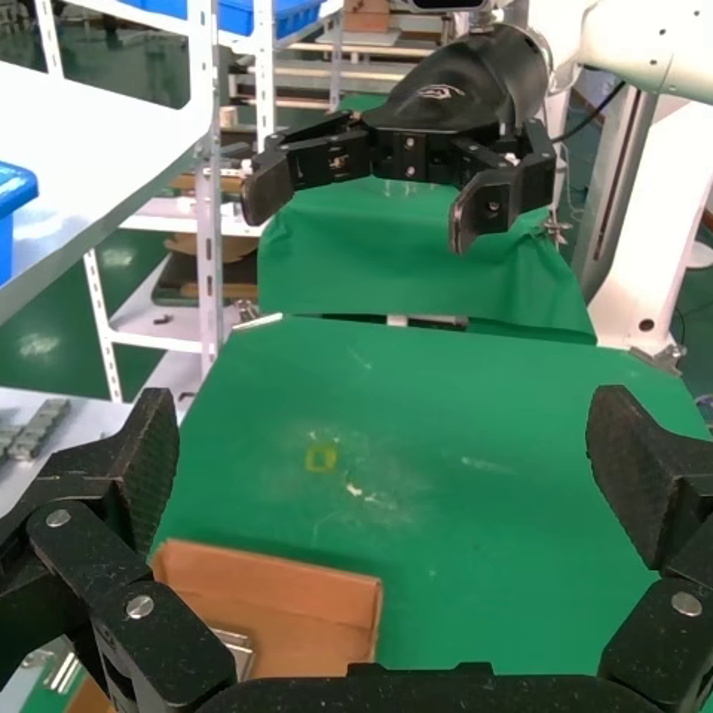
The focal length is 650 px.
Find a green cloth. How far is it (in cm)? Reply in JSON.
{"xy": [358, 259], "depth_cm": 135.2}
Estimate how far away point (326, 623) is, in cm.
51.0
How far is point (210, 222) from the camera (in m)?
0.74
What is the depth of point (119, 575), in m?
0.09
